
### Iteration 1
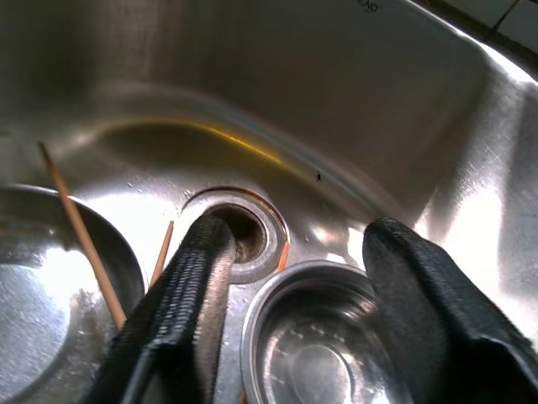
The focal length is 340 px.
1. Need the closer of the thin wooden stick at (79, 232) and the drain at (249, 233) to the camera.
The thin wooden stick
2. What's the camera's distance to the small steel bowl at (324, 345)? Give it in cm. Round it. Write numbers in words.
Twenty-eight centimetres

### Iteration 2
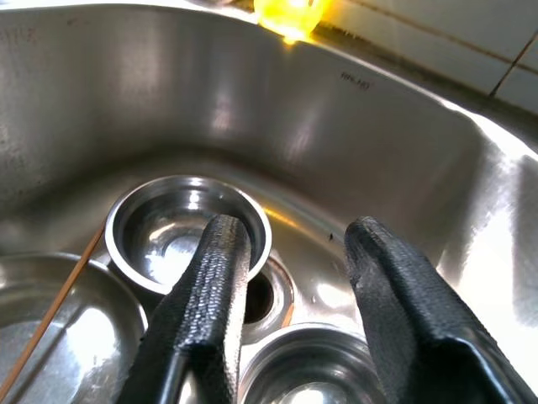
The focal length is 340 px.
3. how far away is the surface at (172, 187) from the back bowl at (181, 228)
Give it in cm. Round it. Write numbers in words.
Five centimetres

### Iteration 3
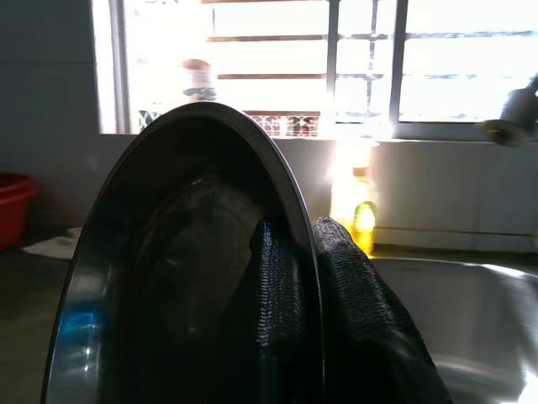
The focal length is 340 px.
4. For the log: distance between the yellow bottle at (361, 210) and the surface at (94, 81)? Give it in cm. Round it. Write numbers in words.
Fifty-six centimetres
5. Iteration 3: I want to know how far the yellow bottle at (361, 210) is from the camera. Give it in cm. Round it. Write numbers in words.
Fifty-four centimetres
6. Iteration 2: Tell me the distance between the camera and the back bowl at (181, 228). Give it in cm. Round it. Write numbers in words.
Thirty-eight centimetres
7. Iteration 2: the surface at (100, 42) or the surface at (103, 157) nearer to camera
The surface at (100, 42)
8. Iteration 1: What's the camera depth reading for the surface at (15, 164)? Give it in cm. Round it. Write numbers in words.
Twenty-seven centimetres
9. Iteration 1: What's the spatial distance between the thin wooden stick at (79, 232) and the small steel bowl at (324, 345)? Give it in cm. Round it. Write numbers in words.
Twenty-one centimetres
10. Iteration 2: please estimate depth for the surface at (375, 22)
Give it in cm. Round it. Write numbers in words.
Thirty-five centimetres
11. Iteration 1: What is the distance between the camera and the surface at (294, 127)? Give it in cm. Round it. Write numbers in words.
Thirty-nine centimetres
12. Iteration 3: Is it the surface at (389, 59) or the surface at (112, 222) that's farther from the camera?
The surface at (389, 59)
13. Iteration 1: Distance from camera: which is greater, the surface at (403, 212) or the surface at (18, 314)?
The surface at (403, 212)
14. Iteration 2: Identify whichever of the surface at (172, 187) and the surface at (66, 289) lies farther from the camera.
The surface at (172, 187)
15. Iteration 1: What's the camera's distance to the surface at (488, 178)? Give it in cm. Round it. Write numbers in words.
Twenty-nine centimetres
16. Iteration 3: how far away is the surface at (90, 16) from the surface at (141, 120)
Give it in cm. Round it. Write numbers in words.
Twenty-one centimetres
